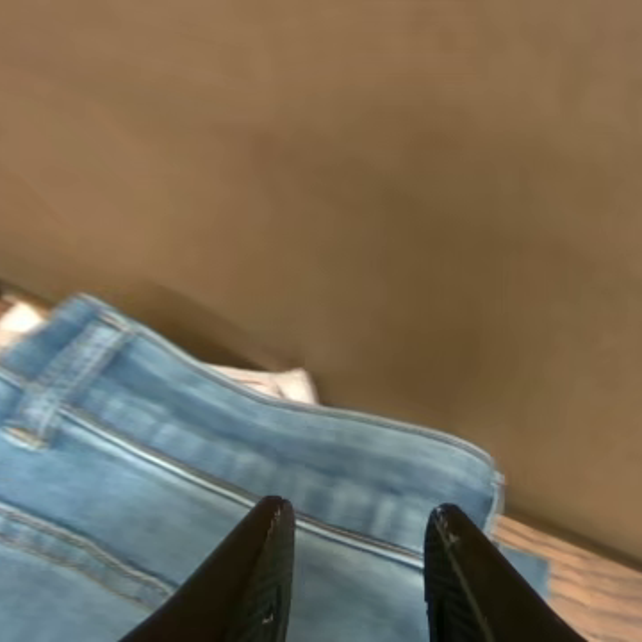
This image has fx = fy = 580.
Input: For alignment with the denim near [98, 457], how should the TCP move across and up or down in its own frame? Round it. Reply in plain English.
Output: You'd move 9 cm left and 5 cm down.
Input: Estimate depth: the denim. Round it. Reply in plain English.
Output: Its depth is about 19 cm.
